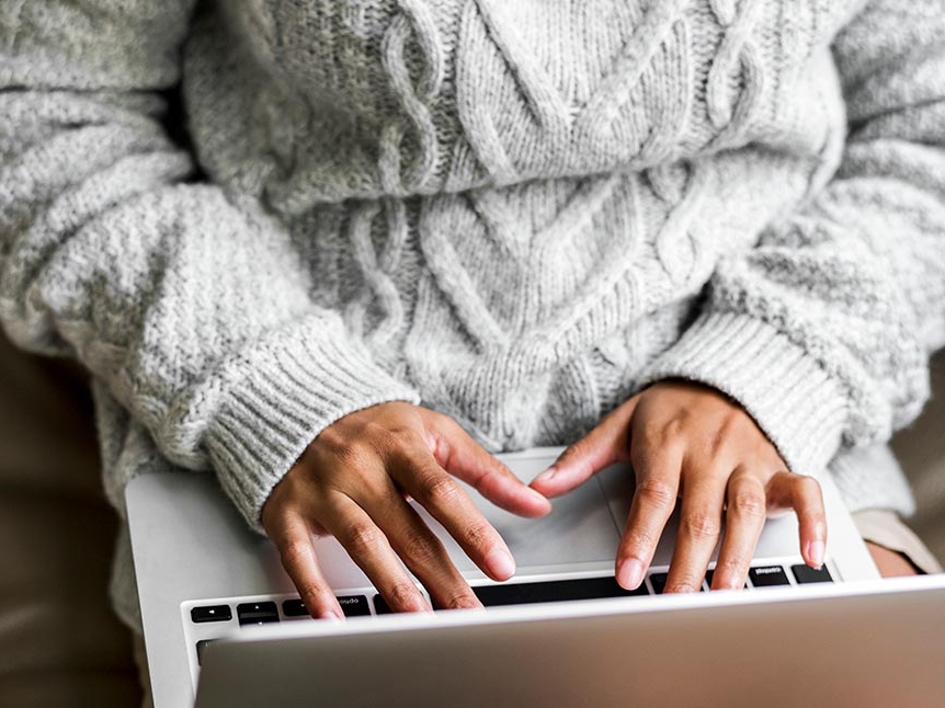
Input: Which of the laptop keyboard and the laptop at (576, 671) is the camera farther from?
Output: The laptop keyboard
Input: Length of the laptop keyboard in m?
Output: ~0.256 metres
